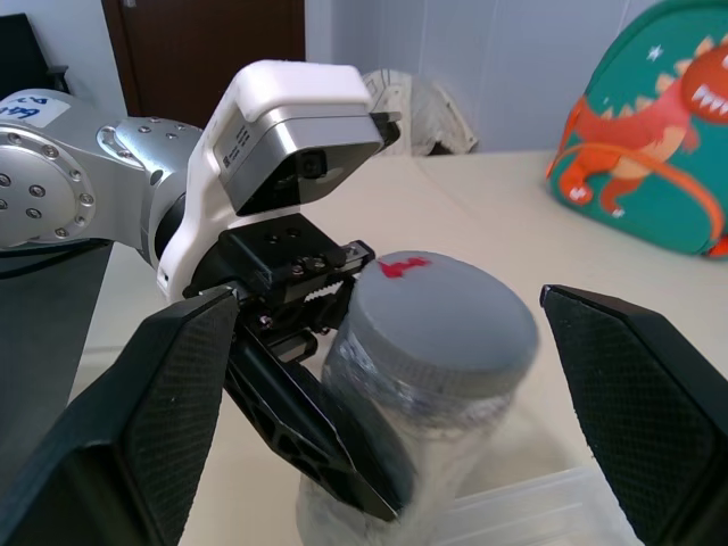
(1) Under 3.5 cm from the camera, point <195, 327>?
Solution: no
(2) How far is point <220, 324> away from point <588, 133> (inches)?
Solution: 22.9
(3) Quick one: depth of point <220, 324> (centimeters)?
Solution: 9.0
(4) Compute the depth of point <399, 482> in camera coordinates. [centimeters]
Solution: 11.5
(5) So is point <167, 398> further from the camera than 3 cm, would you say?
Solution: yes
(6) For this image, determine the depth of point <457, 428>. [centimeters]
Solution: 10.9
